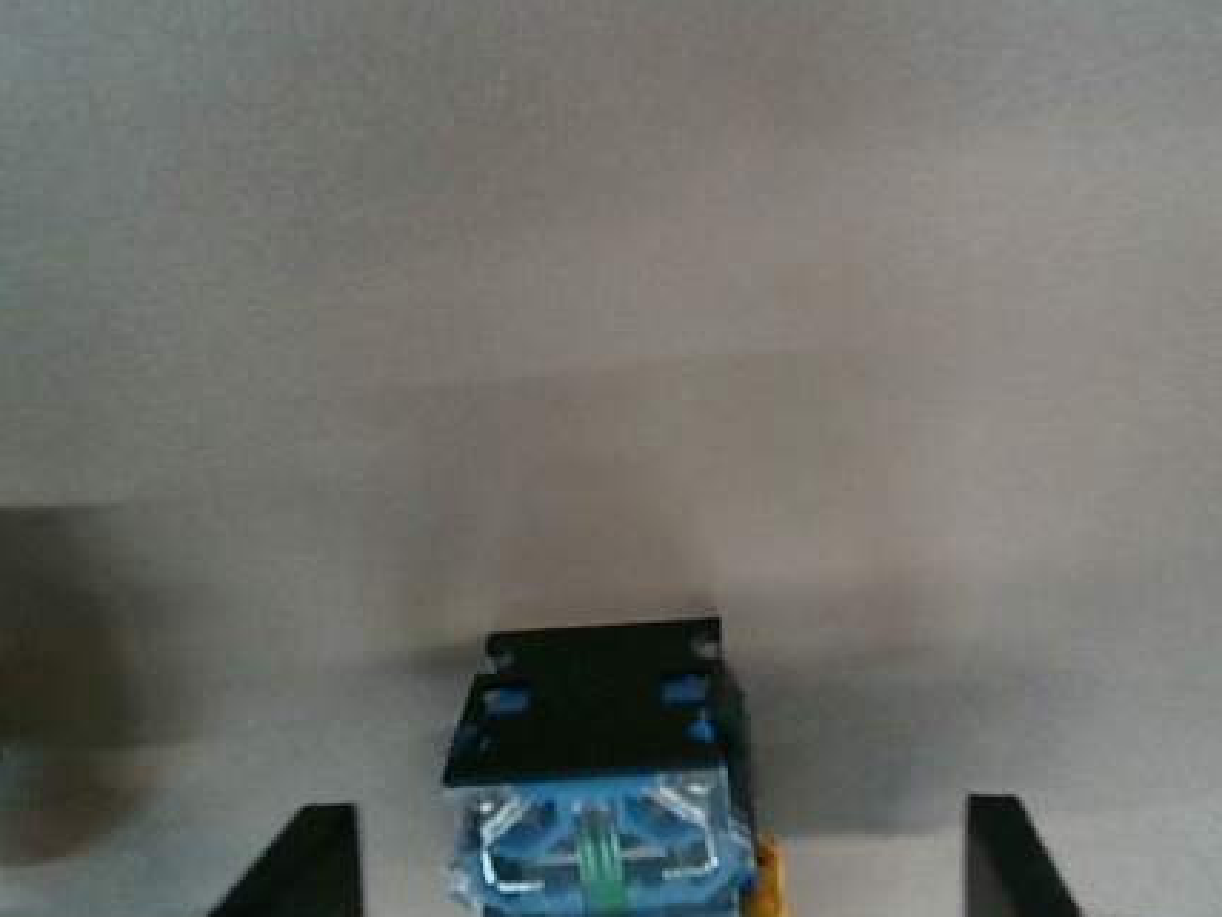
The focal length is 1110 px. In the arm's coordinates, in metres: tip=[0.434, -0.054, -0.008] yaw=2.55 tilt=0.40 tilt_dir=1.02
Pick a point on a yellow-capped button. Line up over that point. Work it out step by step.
Yellow-capped button: at (606, 844)
Where the gripper would land: (667, 830)
Offset right in the image ≈ -0.005 m
Offset up in the image ≈ 0.025 m
Image right, in the arm's axes = (cos(yaw), sin(yaw)) = (cos(2.55), sin(2.55)) = (-0.830, 0.558)
Image up, in the arm's axes = (-sin(yaw), cos(yaw)) = (-0.558, -0.830)
Move = offset right × image right + offset up × image up = -0.005 × (-0.830, 0.558) + 0.025 × (-0.558, -0.830) = (-0.010, -0.024) m
Target = tip + move = (0.434, -0.054) + (-0.010, -0.024) = (0.424, -0.078) m
Length of the move = √((-0.010)² + (-0.024)²) = 0.026 m
Lined up to begin with (within 0.02 m)? 0.026 ≥ 0.02, so no
